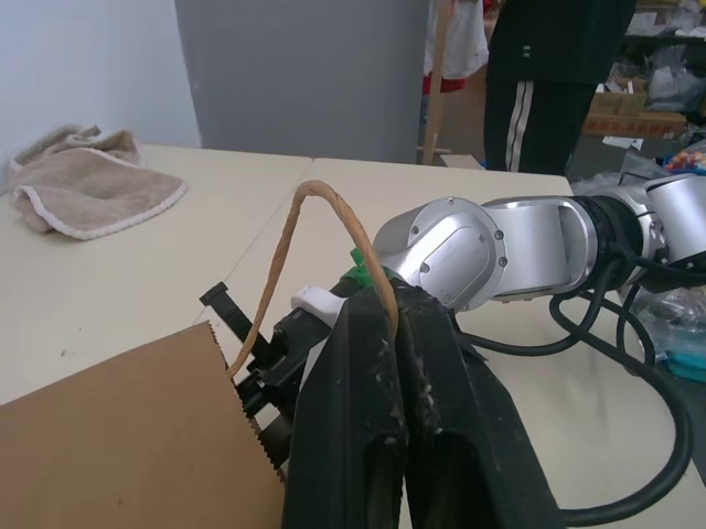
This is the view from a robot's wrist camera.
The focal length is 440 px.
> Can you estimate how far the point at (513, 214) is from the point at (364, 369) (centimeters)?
The distance from the point at (364, 369) to the point at (513, 214) is 19.9 centimeters.
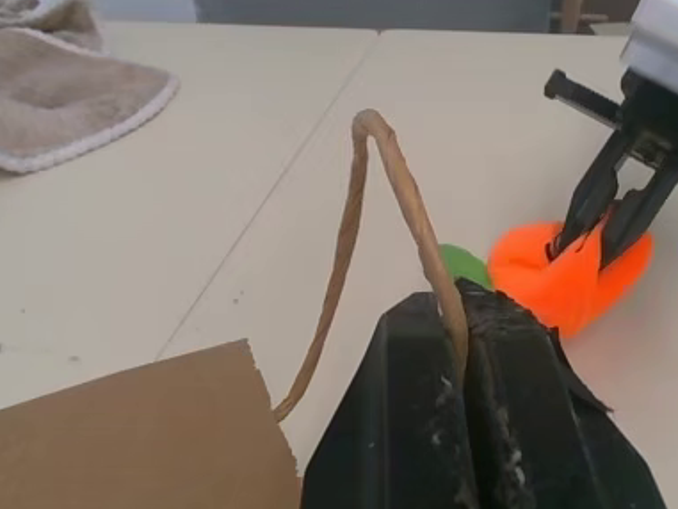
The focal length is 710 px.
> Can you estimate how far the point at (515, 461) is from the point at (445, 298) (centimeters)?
The distance from the point at (445, 298) to the point at (515, 461) is 2.4 centimeters.
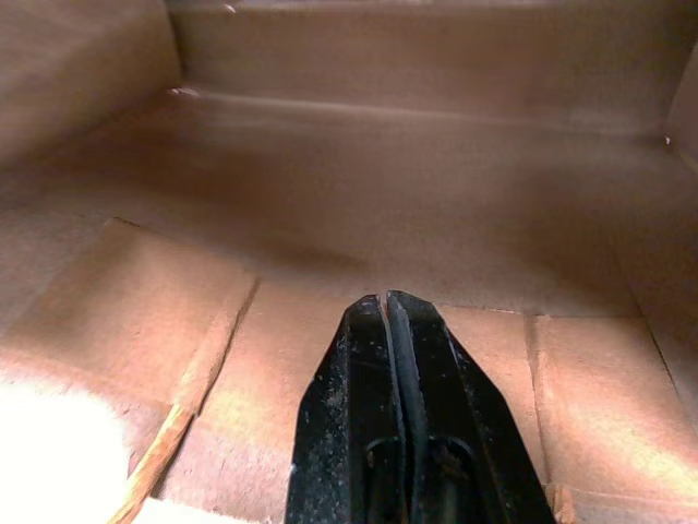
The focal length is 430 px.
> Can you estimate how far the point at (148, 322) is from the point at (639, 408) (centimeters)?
The distance from the point at (639, 408) to the point at (148, 322) is 12.8 centimeters.
